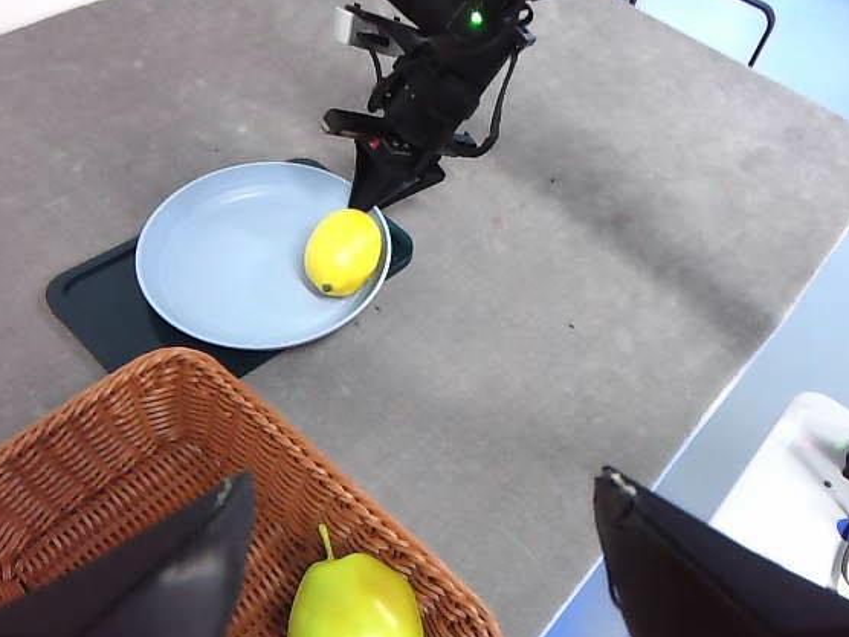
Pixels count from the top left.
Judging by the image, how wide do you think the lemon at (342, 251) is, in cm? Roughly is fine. 6cm
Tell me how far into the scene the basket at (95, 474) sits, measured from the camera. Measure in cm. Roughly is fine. 45cm
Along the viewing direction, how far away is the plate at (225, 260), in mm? 588mm
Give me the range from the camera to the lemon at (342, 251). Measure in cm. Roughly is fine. 55cm
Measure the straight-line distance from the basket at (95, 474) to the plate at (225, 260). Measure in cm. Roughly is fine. 22cm
